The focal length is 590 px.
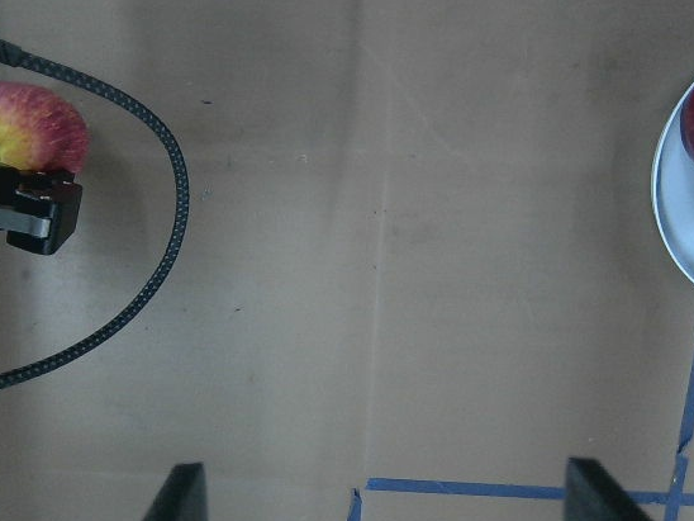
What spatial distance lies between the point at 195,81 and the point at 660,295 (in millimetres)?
347

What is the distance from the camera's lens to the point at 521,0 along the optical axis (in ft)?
1.226

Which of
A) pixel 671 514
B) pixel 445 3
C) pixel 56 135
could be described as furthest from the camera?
pixel 671 514

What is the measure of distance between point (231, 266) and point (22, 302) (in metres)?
0.151

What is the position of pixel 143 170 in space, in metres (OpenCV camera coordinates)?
(-0.137, -0.060, 0.393)

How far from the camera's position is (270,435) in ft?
1.413

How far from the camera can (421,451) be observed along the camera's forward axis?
43.3 cm

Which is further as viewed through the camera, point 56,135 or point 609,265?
point 609,265

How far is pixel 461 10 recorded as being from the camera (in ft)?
1.229

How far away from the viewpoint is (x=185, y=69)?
0.381 m

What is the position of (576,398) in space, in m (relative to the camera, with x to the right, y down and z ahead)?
(0.166, 0.100, 0.426)

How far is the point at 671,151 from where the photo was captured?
15.05 inches

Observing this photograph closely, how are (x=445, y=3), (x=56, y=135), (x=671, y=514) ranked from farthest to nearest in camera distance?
1. (x=671, y=514)
2. (x=445, y=3)
3. (x=56, y=135)

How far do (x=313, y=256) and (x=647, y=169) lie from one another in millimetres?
231

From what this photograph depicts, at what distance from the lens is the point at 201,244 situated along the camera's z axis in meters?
0.403

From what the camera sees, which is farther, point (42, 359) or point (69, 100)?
point (42, 359)

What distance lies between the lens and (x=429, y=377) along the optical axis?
1.385 feet

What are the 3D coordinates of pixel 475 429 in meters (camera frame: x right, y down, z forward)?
(0.094, 0.123, 0.430)

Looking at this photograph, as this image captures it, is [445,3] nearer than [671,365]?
Yes

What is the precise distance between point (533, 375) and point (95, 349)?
314 mm

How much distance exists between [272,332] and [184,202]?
0.358ft

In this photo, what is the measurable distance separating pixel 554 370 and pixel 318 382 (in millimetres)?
169

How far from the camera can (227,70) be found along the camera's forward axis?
0.381 m
